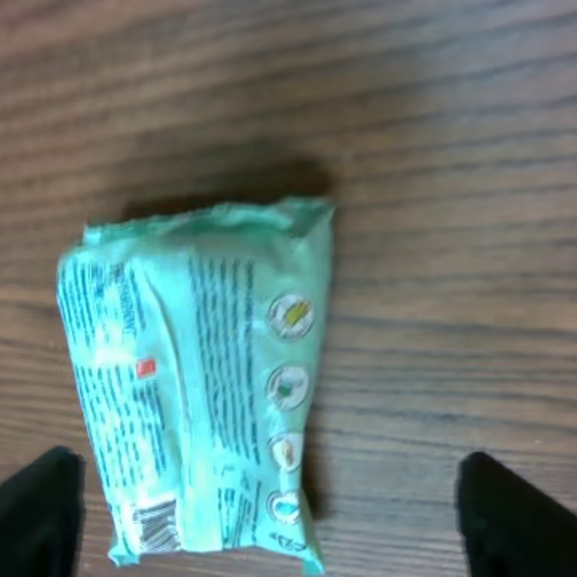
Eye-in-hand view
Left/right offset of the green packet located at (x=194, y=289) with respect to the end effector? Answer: left by 1.8 cm
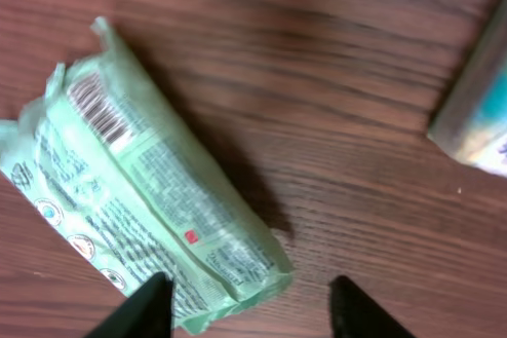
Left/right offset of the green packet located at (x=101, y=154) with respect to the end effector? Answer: left by 5.7 cm
